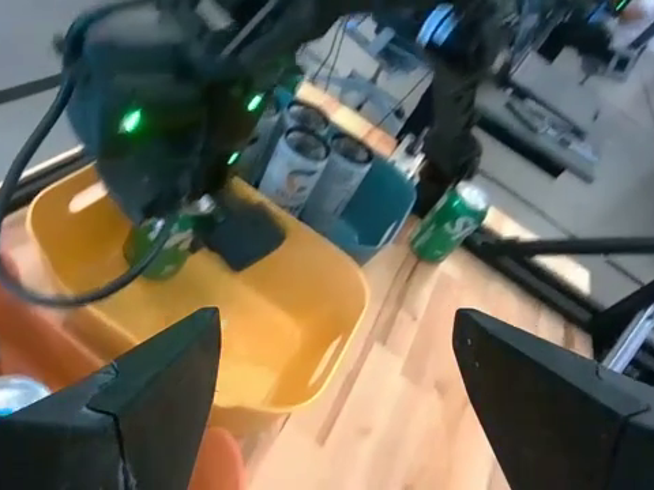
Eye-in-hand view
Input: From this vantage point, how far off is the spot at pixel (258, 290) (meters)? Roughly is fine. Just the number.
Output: 0.50
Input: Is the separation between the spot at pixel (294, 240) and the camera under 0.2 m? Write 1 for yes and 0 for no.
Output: 0
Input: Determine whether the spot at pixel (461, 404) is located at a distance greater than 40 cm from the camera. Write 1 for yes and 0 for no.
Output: 1
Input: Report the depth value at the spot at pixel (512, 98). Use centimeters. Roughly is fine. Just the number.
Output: 116
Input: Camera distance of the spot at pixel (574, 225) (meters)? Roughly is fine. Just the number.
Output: 2.97
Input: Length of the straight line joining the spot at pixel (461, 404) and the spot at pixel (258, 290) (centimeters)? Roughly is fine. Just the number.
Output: 28
